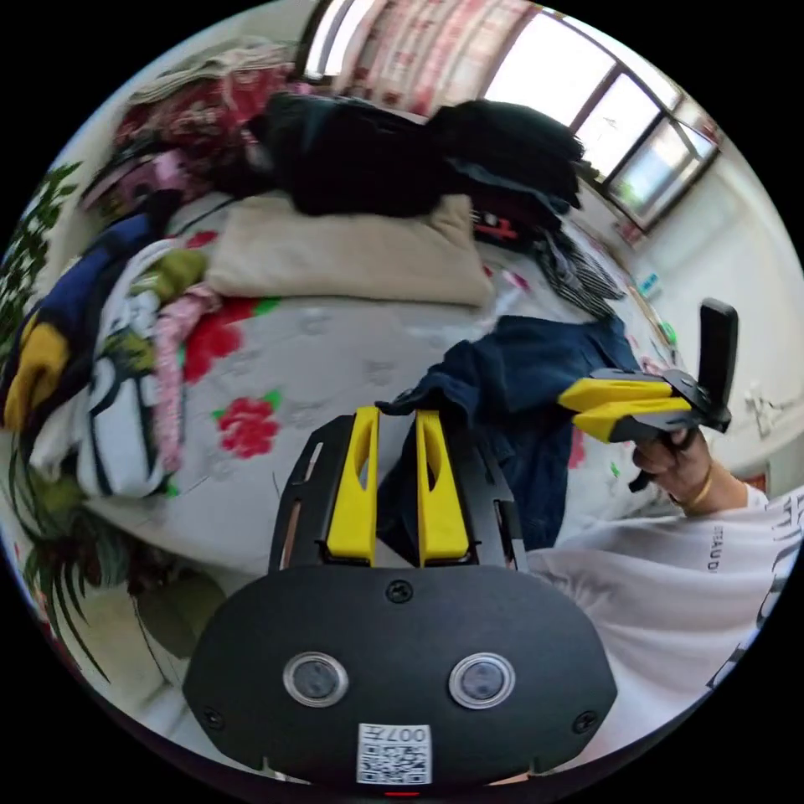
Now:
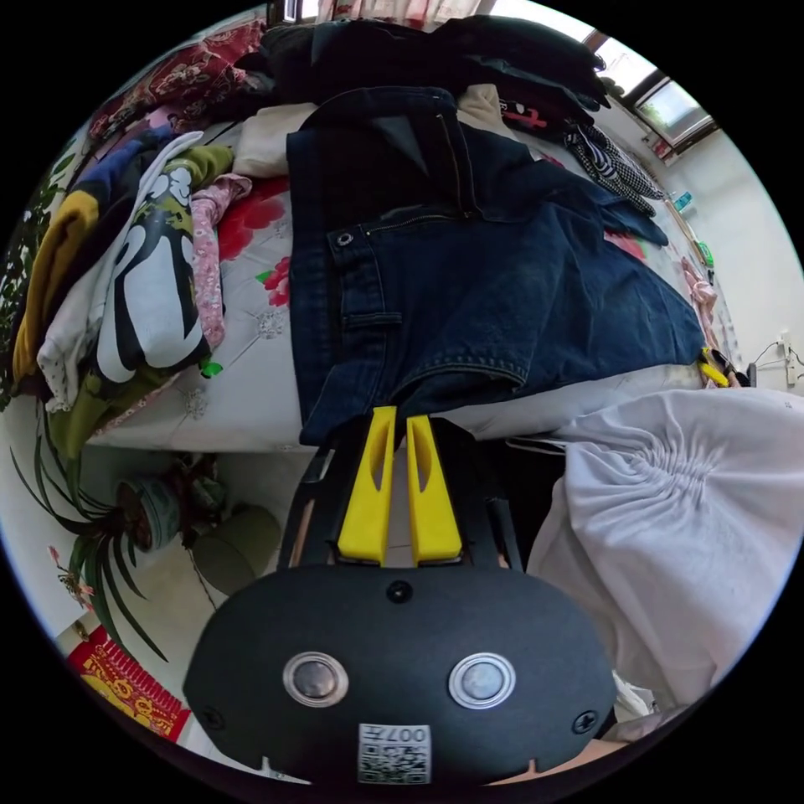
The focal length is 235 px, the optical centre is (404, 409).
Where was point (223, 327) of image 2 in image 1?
[181, 457]
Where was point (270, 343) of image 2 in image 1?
[219, 483]
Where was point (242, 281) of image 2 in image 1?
[201, 412]
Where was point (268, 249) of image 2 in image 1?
[226, 383]
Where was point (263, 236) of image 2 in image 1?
[224, 367]
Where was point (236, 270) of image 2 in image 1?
[197, 397]
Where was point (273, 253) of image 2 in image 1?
[230, 390]
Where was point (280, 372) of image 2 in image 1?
[226, 511]
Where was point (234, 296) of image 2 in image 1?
[194, 425]
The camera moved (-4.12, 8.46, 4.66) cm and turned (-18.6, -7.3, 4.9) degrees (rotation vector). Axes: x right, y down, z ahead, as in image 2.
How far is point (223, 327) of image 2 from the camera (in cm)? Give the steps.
Match in image 1: (181, 457)
Lens distortion: too large to triangulate
Depth by eye ≈ 18.0 cm
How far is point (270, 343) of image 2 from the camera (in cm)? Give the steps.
Match in image 1: (219, 483)
Lens distortion: too large to triangulate
Depth by eye ≈ 19.4 cm
